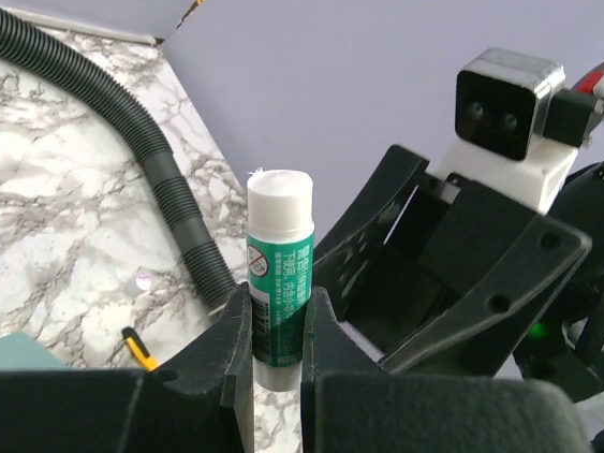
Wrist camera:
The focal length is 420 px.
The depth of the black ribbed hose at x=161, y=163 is 22.1 inches.
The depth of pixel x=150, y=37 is 30.1 inches.
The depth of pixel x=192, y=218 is 21.9 inches.
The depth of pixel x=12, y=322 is 14.0 inches.
